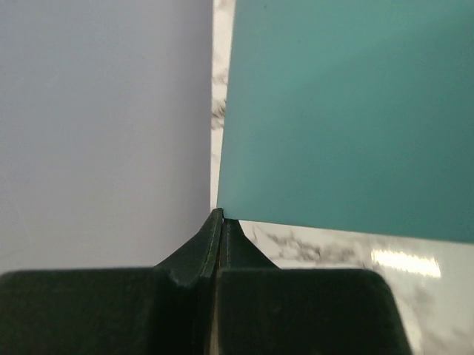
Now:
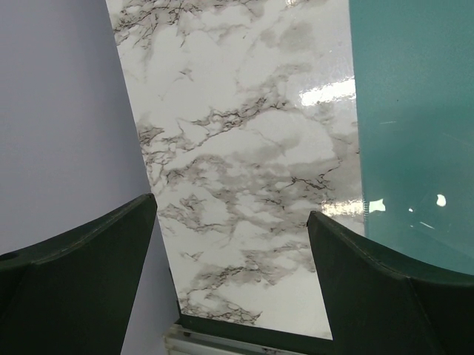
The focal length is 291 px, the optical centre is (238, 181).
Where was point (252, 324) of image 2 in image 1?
out of view
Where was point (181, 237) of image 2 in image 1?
hidden
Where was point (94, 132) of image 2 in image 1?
[170, 207]
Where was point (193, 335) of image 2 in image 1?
out of view
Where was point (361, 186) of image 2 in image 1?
out of view
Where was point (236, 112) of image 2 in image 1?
[317, 250]
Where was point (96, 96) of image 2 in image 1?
[180, 172]
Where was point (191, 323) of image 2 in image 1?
out of view
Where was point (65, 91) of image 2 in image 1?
[154, 169]
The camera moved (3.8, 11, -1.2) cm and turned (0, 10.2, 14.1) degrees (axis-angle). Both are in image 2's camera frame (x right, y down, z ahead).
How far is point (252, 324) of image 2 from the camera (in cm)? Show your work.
In image 1: out of view, so can't triangulate
Depth by eye ~ 31.4 cm
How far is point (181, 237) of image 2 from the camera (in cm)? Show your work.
In image 1: hidden, so can't triangulate
Depth by eye ~ 33.8 cm
